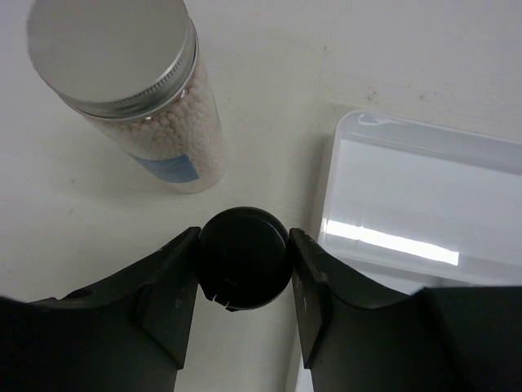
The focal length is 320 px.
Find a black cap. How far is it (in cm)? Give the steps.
Location: (242, 255)
Edge pixels: (236, 208), (247, 309)
Size in pixels = √((247 − 236)² + (309 − 208)²) = 102 px
True size ≈ 4.3 cm
Distance = focal length × true size / size in pixels = 320 × 4.3 / 102 = 13.5 cm
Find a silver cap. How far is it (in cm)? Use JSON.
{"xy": [131, 81], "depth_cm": 10.8}
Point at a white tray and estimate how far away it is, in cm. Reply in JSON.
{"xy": [425, 175], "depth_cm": 25.3}
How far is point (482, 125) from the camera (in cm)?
26.3
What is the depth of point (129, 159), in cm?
25.7
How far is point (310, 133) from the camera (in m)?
0.261
